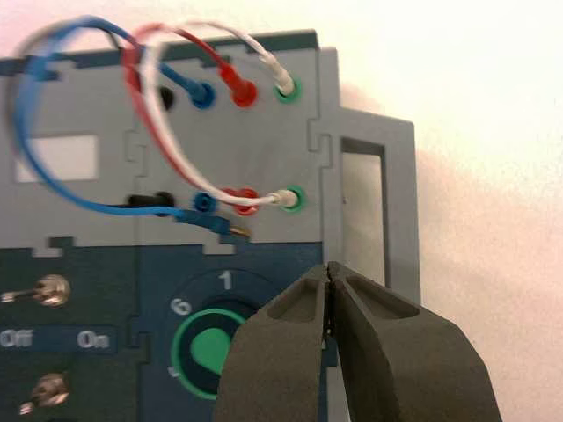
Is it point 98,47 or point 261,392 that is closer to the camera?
point 261,392

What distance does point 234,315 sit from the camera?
174 millimetres

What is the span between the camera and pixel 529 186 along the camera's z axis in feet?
0.676

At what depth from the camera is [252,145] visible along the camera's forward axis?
0.648 feet

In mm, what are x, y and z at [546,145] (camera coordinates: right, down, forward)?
(155, -38, 206)

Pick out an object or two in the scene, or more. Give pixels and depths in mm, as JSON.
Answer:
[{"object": "green knob", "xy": [202, 347], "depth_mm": 175}]

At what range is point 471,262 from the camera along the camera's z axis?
8.21 inches

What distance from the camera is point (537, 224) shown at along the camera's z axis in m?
0.203

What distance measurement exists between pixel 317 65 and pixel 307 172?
0.184 ft

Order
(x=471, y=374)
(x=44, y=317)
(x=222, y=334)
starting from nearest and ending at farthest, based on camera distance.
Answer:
(x=471, y=374), (x=222, y=334), (x=44, y=317)

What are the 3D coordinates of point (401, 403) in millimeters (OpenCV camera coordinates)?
(22, 36, 68)

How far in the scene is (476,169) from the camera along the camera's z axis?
0.212 m

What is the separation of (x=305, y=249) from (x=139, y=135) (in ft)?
0.361

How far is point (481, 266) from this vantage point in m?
0.207

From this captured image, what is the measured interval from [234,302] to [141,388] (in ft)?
0.229

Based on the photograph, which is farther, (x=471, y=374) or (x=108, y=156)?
(x=108, y=156)

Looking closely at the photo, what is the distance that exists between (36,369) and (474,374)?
0.230m

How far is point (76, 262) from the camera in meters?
0.212
